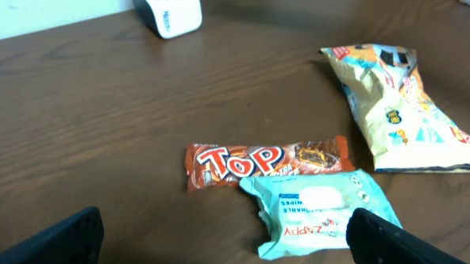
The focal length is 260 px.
- In the image from the wrist camera, what shift lines the gripper up on the white barcode scanner at x=167, y=6 in millimeters?
= left by 89 / up by 71
- Do I correct left or right to get aligned with the green wipes pack at x=309, y=203?
= right
- Looking down from my wrist, is the yellow snack bag at x=417, y=143 off to my left? Write 1 for yes and 0 for no.
= 0
- Along the line the hand is pointing, how far ahead of the fingertips does the yellow snack bag at x=417, y=143 lie in millimeters? Leave out the unit.
= 143
